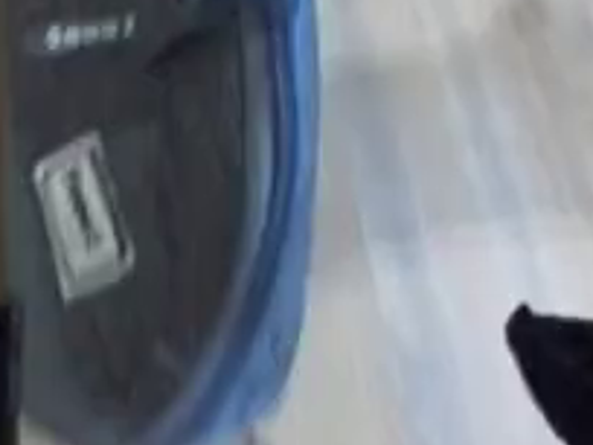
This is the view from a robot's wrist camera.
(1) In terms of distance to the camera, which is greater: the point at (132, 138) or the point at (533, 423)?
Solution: The point at (533, 423).
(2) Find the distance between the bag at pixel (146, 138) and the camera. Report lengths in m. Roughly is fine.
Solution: ~0.23 m.
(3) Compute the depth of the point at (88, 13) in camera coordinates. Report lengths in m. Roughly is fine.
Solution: ~0.24 m.
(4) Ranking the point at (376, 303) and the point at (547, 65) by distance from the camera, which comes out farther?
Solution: The point at (547, 65).
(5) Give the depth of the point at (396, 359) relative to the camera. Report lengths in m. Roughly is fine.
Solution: ~0.33 m.
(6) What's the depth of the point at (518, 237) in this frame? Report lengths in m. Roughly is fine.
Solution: ~0.38 m.
